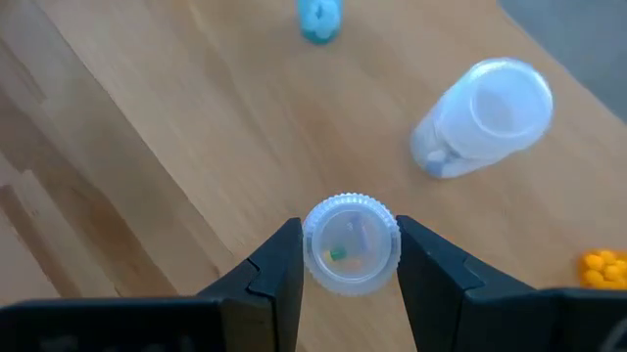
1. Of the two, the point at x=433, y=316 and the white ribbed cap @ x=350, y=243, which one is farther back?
The white ribbed cap @ x=350, y=243
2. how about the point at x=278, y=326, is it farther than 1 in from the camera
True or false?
True
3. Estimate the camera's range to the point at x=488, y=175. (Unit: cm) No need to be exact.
16 cm
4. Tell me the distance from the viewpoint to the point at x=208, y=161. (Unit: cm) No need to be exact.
16 cm
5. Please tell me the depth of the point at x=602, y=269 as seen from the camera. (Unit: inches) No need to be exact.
6 in
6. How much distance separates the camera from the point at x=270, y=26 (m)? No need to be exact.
0.17 m
